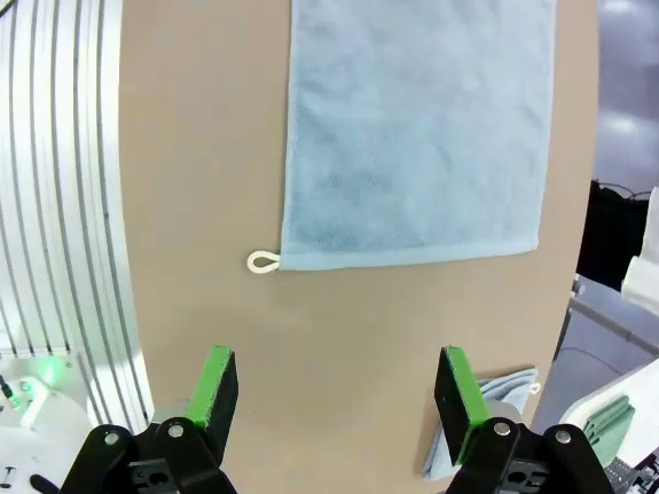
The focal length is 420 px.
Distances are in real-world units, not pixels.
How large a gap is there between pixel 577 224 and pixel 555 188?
0.272 ft

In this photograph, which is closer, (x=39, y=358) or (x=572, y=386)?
(x=39, y=358)

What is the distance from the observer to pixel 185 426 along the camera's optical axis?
0.095 metres

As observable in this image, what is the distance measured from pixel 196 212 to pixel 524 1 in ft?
1.458

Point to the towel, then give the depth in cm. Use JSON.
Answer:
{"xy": [413, 124], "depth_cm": 40.1}

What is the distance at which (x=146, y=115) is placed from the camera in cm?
31.9

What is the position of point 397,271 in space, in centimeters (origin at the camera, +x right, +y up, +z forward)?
(7.3, -2.6, 44.6)

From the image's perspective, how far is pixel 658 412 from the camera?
0.982 m

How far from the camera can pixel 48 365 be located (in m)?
0.461

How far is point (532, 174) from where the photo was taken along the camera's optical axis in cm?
47.2

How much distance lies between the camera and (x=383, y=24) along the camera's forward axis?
1.186ft

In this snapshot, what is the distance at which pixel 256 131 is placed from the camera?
0.355m

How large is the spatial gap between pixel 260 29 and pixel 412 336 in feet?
1.214

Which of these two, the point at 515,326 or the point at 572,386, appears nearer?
the point at 515,326

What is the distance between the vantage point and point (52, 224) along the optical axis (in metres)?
0.433

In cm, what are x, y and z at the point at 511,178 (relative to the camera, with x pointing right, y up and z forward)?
(21.8, 8.3, 46.1)

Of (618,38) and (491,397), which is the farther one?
(618,38)

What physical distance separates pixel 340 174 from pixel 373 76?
10.1cm
